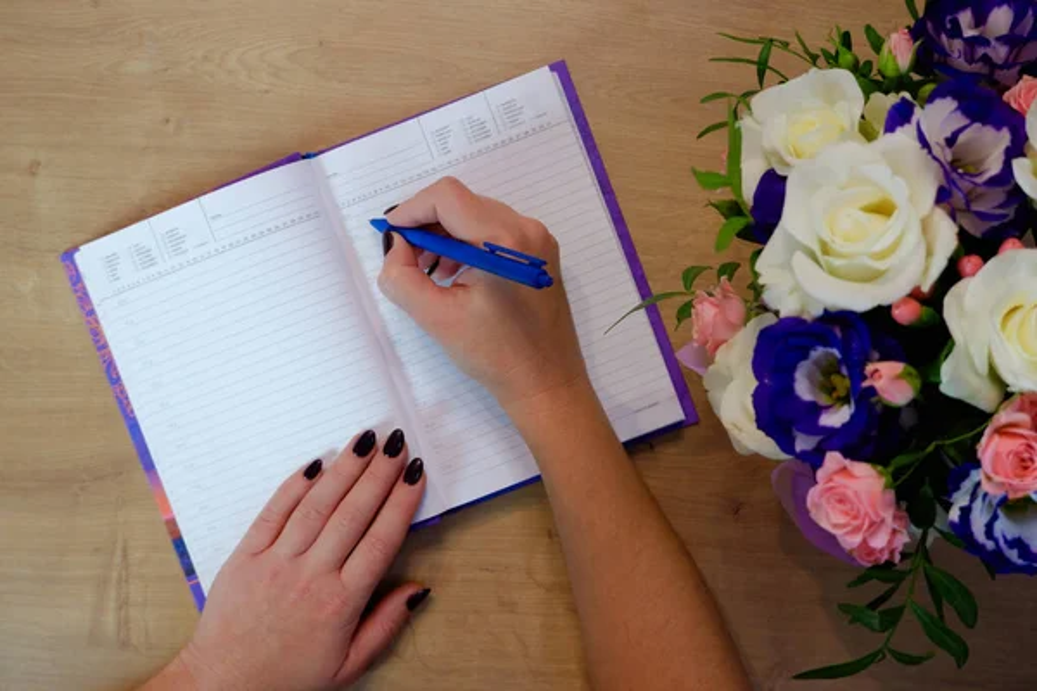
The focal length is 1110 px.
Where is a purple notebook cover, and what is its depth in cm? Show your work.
Pixel: (616, 221)
Endpoints: (123, 413), (631, 242)
Size in the image = sqrt((631 - 123)^2 + (413 - 242)^2) = 536 px
Actual size ≈ 30.6 cm
Distance = focal length * actual size / size in the image = 1110 * 30.6 / 536 = 63.4 cm
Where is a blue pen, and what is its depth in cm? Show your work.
Pixel: (476, 254)
Endpoints: (372, 223), (553, 280)
Size in the image = sqrt((553 - 372)^2 + (280 - 223)^2) = 190 px
Actual size ≈ 9.6 cm
Distance = focal length * actual size / size in the image = 1110 * 9.6 / 190 = 56.1 cm
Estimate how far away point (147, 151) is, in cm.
64.5
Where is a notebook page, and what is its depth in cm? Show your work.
Pixel: (536, 185)
Endpoints: (457, 102), (536, 472)
Size in the image = sqrt((536 - 457)^2 + (472 - 102)^2) = 378 px
Actual size ≈ 21.5 cm
Distance = focal length * actual size / size in the image = 1110 * 21.5 / 378 = 63.1 cm
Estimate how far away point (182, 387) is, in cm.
62.4
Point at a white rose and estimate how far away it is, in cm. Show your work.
Pixel: (858, 230)
Endpoints: (766, 301), (937, 168)
Size in the image = sqrt((937 - 766)^2 + (301 - 168)^2) = 217 px
Actual size ≈ 7.7 cm
Distance = focal length * actual size / size in the image = 1110 * 7.7 / 217 = 39.4 cm
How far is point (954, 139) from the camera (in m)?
0.41
